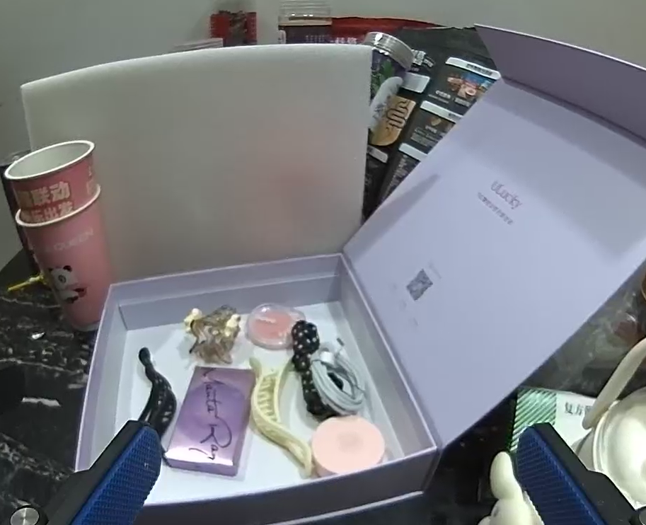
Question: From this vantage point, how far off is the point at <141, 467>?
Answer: roughly 3.8 in

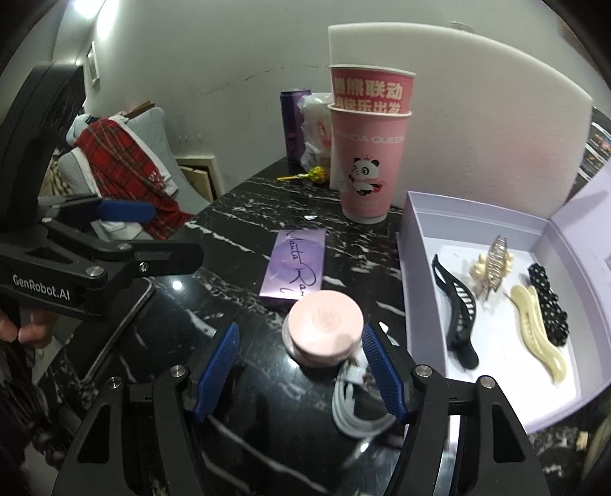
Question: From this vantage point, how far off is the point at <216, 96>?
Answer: roughly 23.6 in

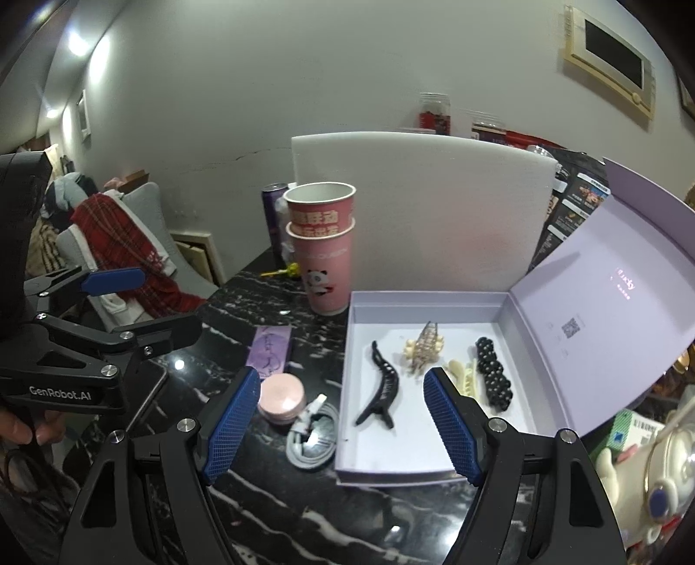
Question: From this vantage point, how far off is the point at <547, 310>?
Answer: roughly 9.8 in

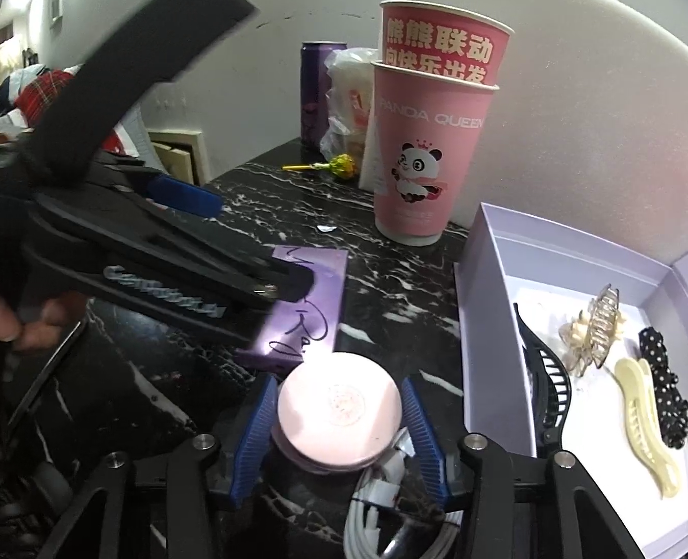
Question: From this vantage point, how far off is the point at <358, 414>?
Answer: roughly 4.4 in

